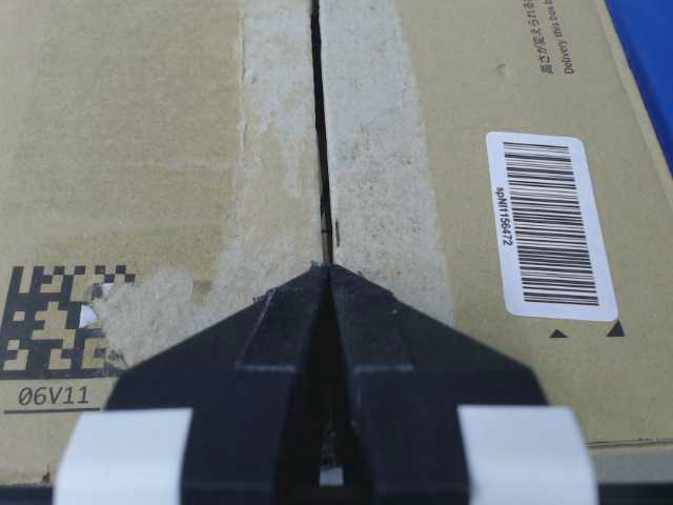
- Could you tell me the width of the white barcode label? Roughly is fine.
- 29 mm
